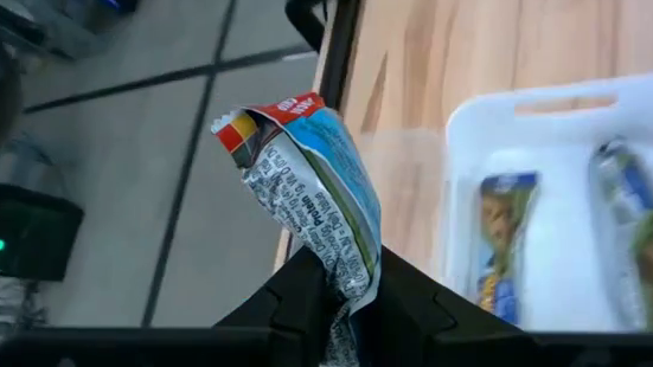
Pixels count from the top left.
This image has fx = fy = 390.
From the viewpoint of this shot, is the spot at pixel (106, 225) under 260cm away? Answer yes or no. Yes.
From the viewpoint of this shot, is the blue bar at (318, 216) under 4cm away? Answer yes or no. No.
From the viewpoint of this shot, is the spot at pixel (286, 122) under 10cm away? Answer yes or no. Yes.
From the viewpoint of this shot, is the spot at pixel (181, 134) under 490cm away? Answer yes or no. Yes.
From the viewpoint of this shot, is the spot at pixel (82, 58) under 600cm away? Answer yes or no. Yes.
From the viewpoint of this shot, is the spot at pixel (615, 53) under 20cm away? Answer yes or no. No.
